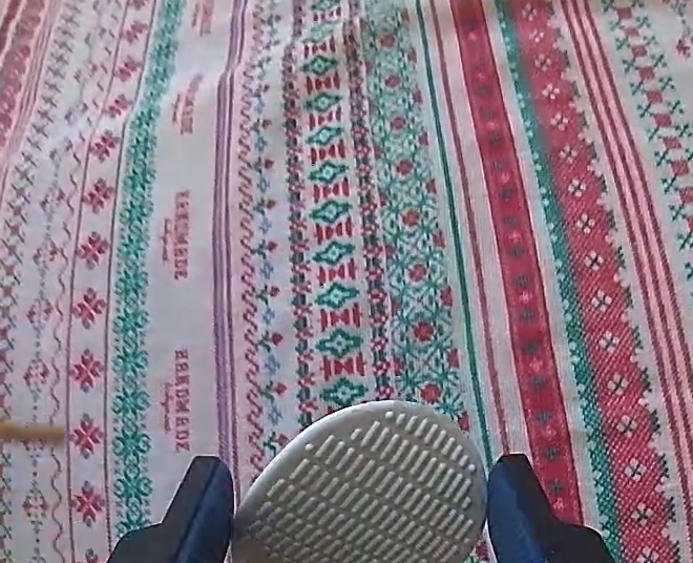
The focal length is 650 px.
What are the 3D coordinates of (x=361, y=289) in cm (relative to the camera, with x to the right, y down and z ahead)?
(0.6, 0.3, 24.1)

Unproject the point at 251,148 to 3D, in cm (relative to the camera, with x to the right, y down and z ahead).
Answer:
(-4.1, -5.8, 27.5)

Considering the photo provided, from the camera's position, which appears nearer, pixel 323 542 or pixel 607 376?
pixel 323 542

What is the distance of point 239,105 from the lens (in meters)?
0.287

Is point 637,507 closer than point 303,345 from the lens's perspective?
Yes

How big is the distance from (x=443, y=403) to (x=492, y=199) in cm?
7.9

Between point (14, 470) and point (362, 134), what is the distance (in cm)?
21.9

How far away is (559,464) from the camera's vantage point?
0.199 meters

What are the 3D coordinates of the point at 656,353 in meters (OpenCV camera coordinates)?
(0.106, 0.024, 0.201)

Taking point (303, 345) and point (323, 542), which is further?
point (303, 345)

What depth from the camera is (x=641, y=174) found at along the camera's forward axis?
0.223m

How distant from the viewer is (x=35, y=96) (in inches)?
14.10

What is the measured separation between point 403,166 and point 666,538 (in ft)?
0.554

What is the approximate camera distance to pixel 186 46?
1.068 ft

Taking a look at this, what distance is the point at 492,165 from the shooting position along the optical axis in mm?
242

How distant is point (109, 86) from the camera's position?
33.6 centimetres

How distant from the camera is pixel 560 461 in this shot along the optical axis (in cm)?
20.0

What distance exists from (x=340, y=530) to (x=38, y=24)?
1.349ft

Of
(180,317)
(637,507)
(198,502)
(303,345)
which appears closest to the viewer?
(198,502)

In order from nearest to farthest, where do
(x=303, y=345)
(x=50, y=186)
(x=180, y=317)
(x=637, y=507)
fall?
(x=637, y=507) → (x=303, y=345) → (x=180, y=317) → (x=50, y=186)

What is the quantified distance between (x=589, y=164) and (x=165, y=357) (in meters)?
0.185

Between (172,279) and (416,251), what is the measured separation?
0.105 meters

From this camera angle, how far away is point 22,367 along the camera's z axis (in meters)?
0.280
